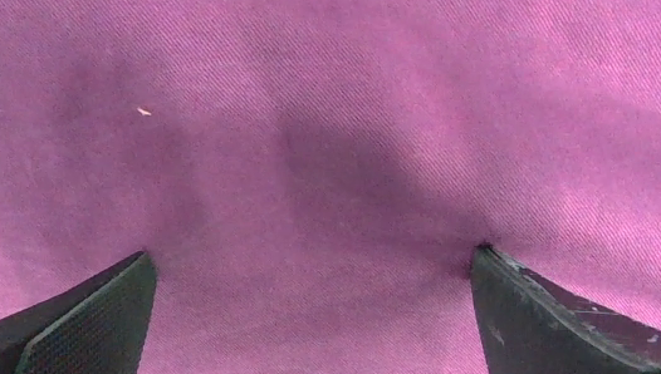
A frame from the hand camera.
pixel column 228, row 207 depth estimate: 15 centimetres.
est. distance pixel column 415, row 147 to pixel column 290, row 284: 5 centimetres.
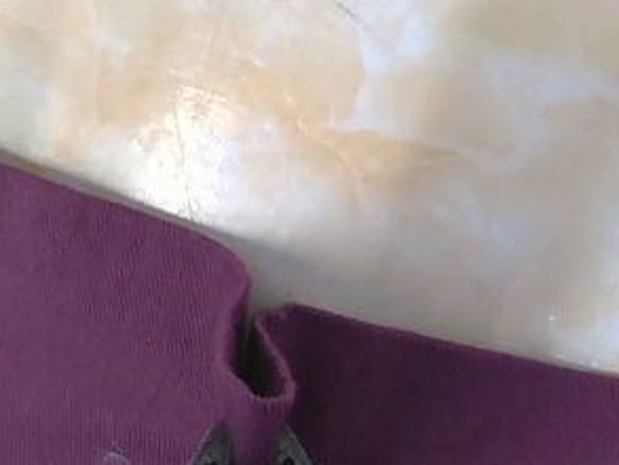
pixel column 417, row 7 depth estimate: 13 centimetres.
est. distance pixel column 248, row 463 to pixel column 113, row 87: 6 centimetres.
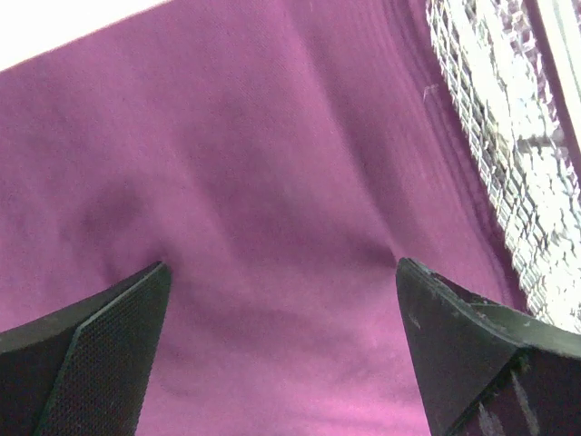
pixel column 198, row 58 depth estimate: 14 centimetres.
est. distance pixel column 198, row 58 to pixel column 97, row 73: 4 centimetres.
